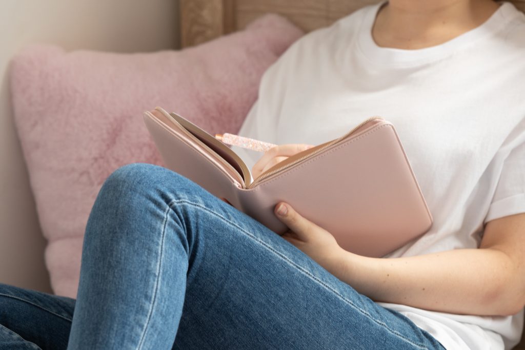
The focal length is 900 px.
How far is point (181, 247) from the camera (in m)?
0.86
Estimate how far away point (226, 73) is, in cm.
134.6
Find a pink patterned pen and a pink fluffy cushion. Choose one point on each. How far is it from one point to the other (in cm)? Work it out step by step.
Pink patterned pen: at (244, 142), depth ≈ 102.2 cm
Pink fluffy cushion: at (110, 119), depth ≈ 126.3 cm
Gap across the image ≈ 19.6 cm
Depth gap = 126.3 - 102.2 = 24.1 cm
Straight-line distance = sqrt(gap across the image^2 + depth gap^2) = sqrt(19.6^2 + 24.1^2) = 31.1 cm
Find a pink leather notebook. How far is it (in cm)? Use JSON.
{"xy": [309, 182], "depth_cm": 93.1}
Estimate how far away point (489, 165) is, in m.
1.05
